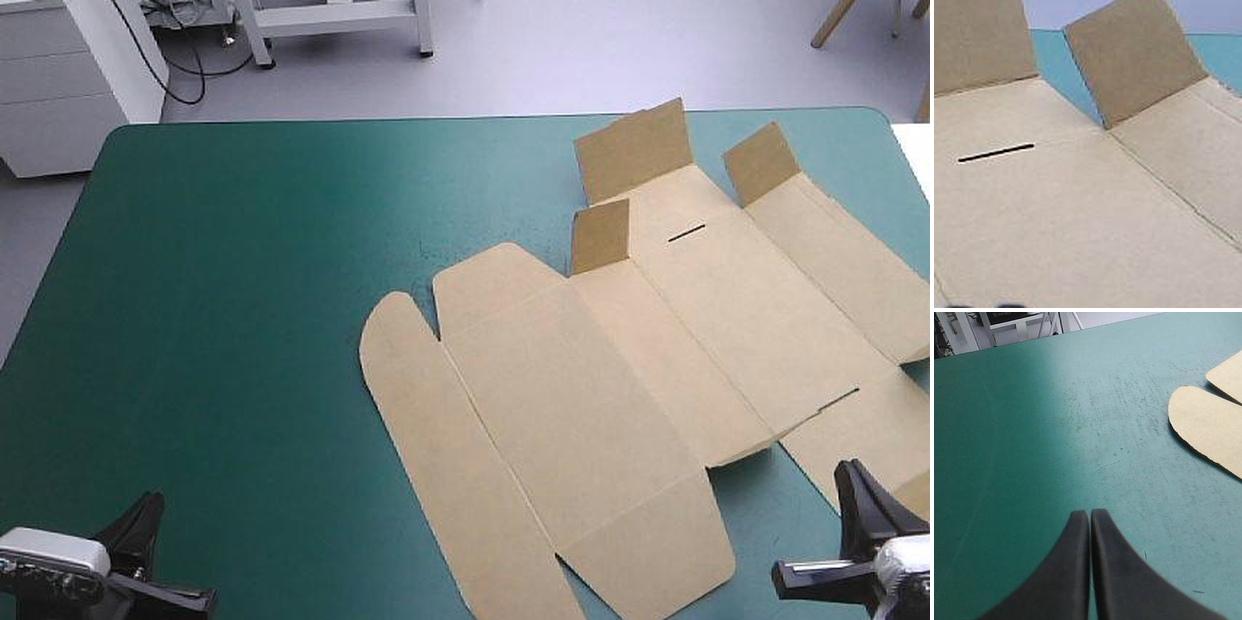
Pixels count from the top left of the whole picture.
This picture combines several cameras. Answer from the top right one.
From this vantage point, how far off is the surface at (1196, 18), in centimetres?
Roughly 277.8 centimetres.
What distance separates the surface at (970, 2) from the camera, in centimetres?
Estimated at 62.6 centimetres.
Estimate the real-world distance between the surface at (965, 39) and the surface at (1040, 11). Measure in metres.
~2.127 metres
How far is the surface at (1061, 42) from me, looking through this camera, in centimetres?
It's about 77.4 centimetres away.
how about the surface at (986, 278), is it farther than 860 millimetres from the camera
nope
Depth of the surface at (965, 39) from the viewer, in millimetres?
Depth: 628 millimetres.
